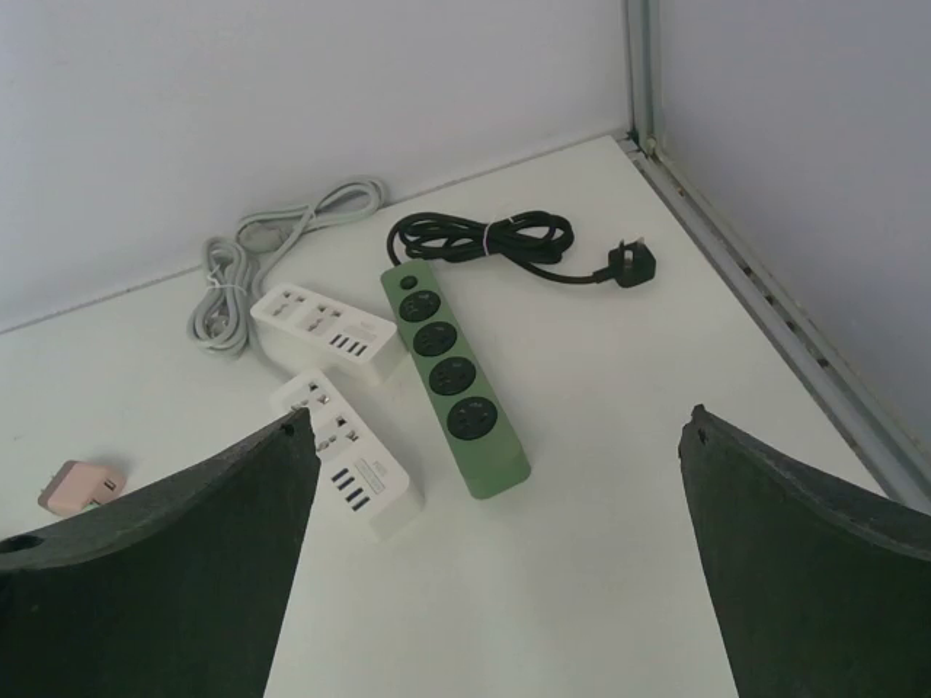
To guide a person at the camera from the green power strip to the plug, do I say go right or left? Answer: right
Which should a helper touch first if told to work through the objects from right to left in this photo, the green power strip or the plug? Answer: the plug
If you crop this photo a little at a time from the bottom edge, which of the green power strip or the plug gets cut off first? Answer: the green power strip
Cropping slivers off the image's lower edge, which object is lost sooner, the green power strip or the plug? Answer: the green power strip
